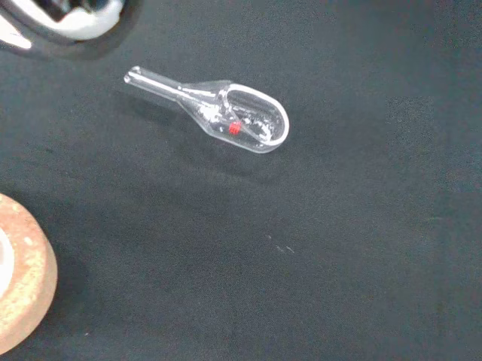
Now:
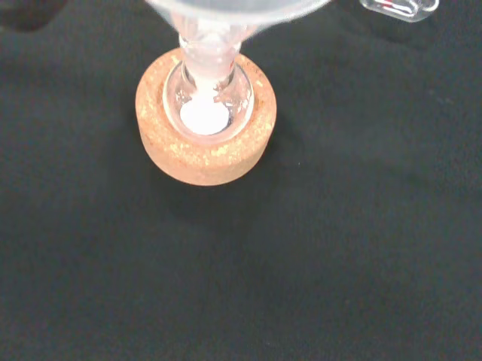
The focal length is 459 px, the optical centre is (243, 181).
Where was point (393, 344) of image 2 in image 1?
out of view
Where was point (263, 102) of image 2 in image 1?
[27, 267]
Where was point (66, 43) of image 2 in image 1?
out of view
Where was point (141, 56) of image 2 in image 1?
out of view
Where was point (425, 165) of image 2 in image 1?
[248, 331]
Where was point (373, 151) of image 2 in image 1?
[187, 311]
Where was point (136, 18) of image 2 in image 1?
out of view
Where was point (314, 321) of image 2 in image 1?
out of view
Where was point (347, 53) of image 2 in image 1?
[179, 186]
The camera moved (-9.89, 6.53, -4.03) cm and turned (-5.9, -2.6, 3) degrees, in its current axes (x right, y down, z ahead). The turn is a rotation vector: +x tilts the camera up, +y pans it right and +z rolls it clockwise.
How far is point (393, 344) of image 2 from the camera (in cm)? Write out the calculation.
Same point in image 1: out of view, so can't triangulate
Depth by eye ≈ 25.5 cm
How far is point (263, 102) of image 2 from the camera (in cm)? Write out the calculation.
Same point in image 1: (27, 267)
Lens distortion: small
Without the rotation = (27, 267) rotated by (5.9, 2.6, -3) degrees = (58, 228)
Shift in x = 58 − 263 = -205 px
Pixels from centre = 58 − 243 = -185 px
Depth = (focal length × move right − pixels from centre × move ahead) / shift = (459 × (-9.89) − (-185) × (-4.03)) / (-205) = (-4539.51 − 745.55) / (-205) = -5285.06 / (-205) = 25.8 cm
